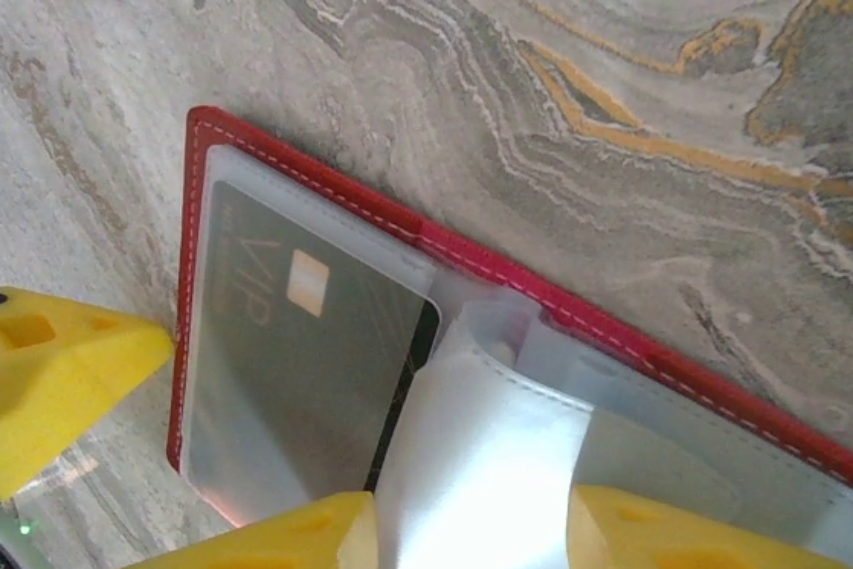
| fingertip move to the raised sleeve at (479, 458) | right by 0.1 cm, up by 0.7 cm and forward by 0.5 cm |
